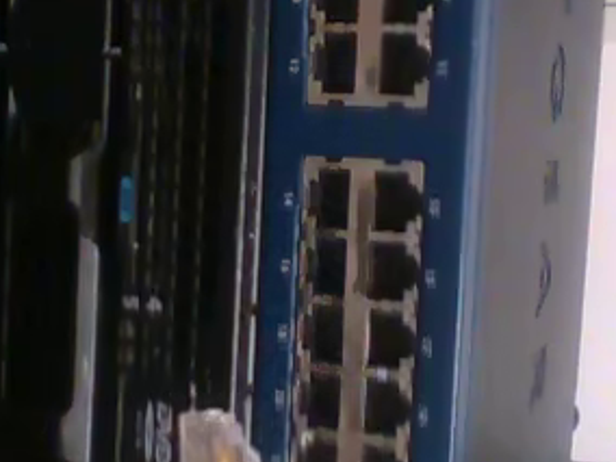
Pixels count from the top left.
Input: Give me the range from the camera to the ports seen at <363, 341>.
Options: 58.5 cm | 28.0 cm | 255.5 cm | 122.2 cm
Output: 28.0 cm
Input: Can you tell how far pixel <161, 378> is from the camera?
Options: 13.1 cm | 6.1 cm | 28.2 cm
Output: 28.2 cm
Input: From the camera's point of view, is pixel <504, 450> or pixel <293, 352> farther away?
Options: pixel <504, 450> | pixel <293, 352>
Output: pixel <504, 450>
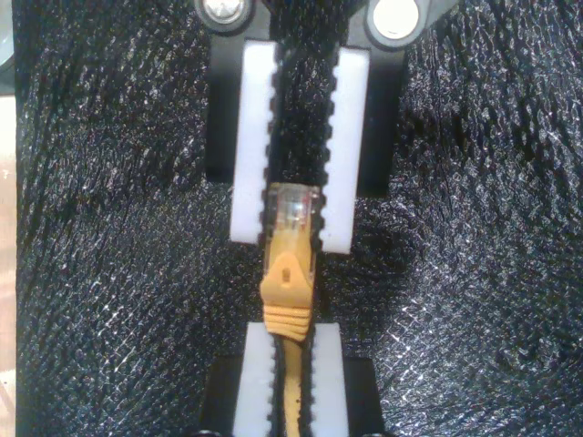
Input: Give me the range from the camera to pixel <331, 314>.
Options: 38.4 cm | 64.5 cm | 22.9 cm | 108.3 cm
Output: 38.4 cm
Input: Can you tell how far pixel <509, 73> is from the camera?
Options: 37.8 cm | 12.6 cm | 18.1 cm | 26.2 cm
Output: 37.8 cm
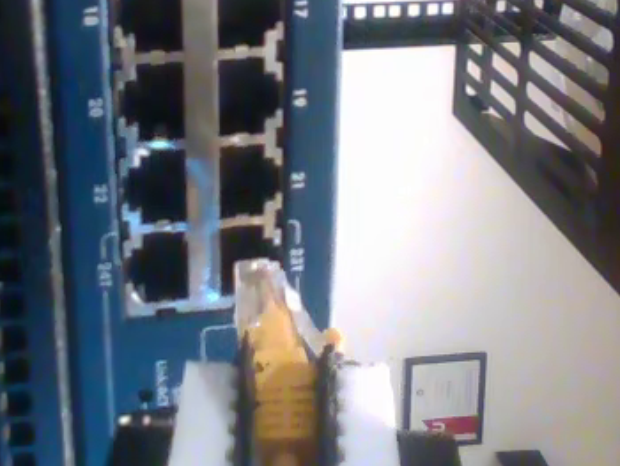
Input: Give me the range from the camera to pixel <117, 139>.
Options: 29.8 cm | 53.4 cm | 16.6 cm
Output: 16.6 cm
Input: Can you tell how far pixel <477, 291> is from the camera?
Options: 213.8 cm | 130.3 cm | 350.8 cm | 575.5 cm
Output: 350.8 cm
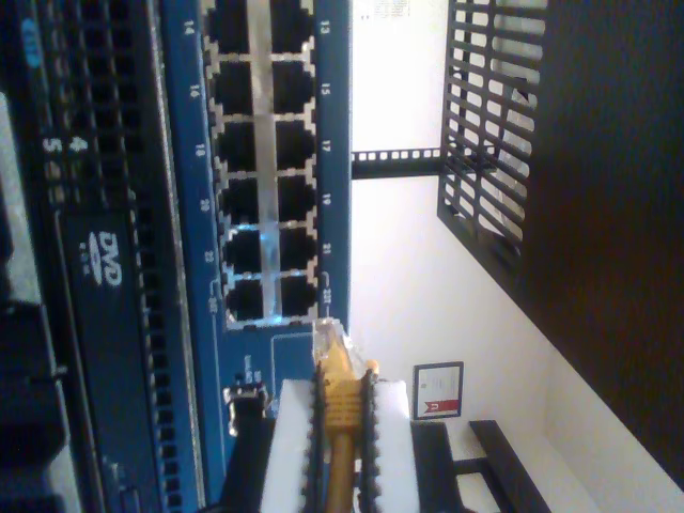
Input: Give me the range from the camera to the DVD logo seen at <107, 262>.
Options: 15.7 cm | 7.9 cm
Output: 15.7 cm
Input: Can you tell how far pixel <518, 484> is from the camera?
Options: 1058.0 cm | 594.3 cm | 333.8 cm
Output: 333.8 cm
